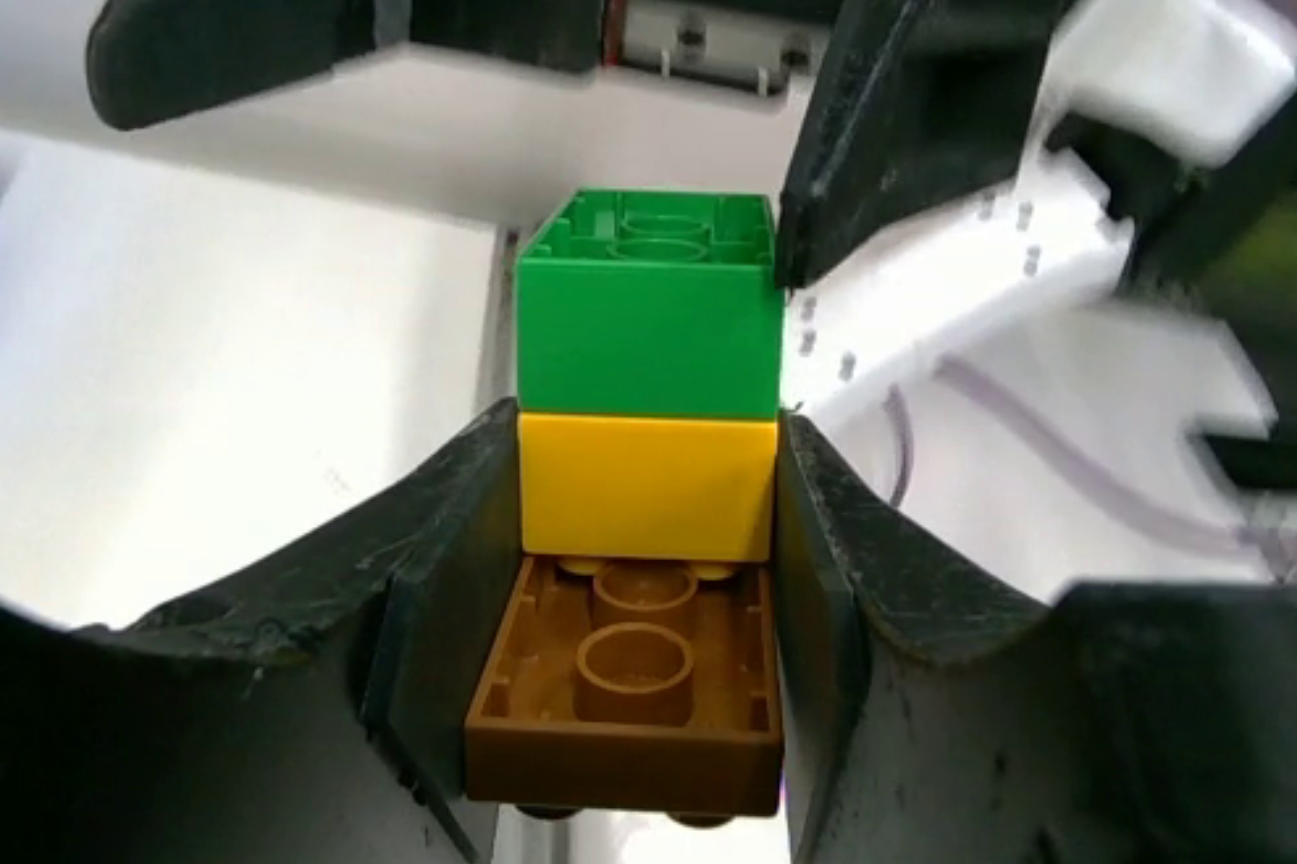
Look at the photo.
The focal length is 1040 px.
Does the green brick seen at (647,300) measure less than 2 centimeters from side to side? (yes/no)
no

Depth reading at the green brick seen at (647,300)?
12.2 centimeters

Work out how far the yellow brick seen at (613,484) is from the camera's viewpoint.
12.9 centimeters

